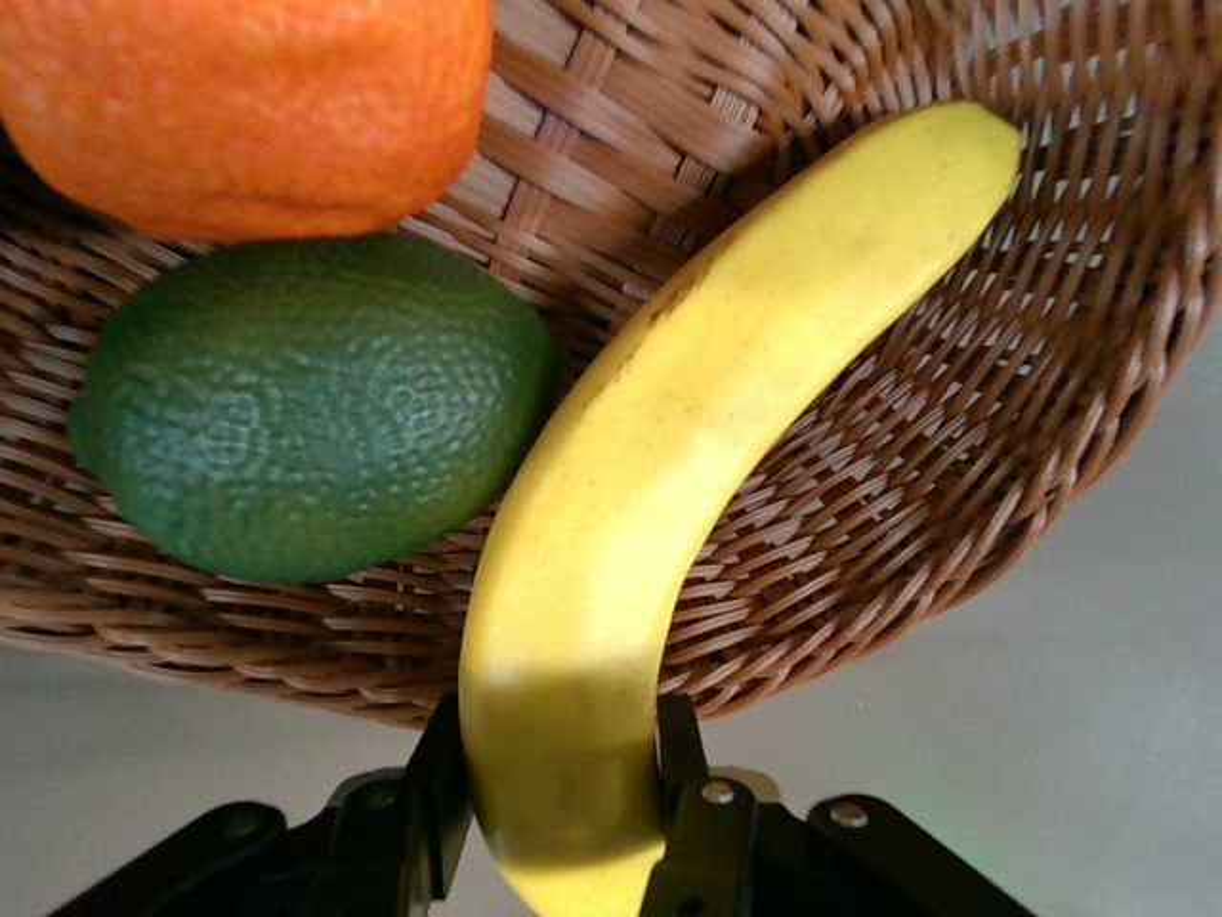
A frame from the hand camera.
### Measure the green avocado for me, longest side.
8.6 cm

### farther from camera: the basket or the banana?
the basket

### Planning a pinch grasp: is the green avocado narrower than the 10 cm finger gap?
yes

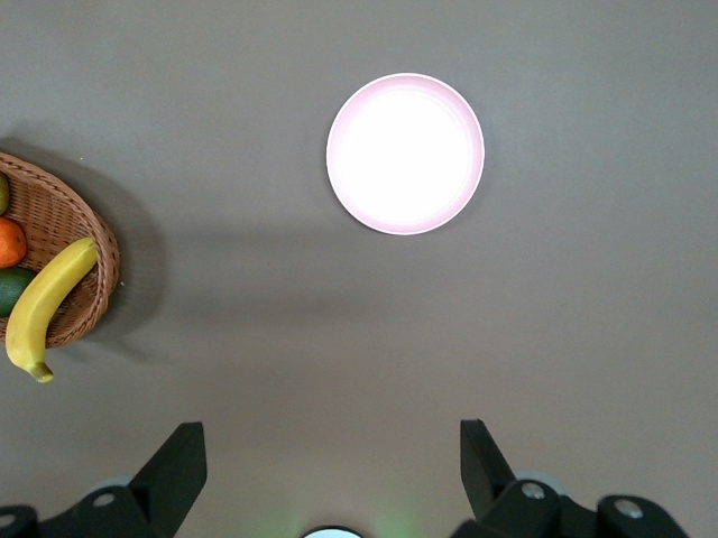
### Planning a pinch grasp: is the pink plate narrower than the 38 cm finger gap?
yes

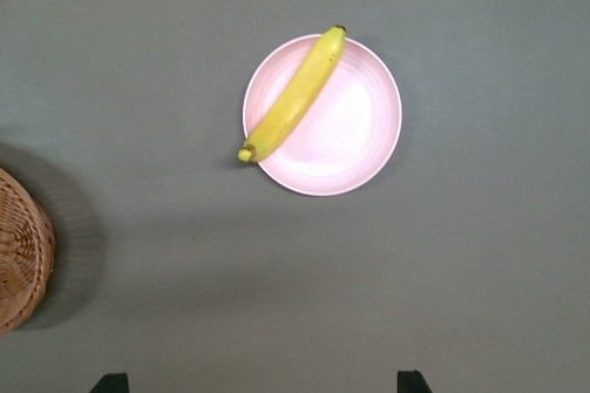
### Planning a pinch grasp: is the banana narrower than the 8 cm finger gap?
yes

